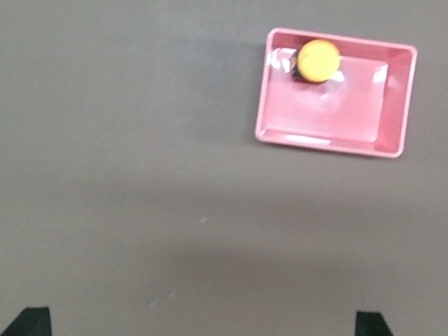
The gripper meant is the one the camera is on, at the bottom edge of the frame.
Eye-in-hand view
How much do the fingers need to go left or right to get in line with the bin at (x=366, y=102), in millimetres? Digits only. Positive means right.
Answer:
151
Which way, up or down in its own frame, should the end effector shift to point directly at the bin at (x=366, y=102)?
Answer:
up
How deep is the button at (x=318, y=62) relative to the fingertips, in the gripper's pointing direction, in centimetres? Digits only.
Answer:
33.8
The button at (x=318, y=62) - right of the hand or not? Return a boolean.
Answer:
true
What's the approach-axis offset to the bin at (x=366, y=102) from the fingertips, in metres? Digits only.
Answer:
0.412
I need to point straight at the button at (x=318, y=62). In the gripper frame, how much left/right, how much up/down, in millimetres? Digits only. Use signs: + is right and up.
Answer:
(86, 92)
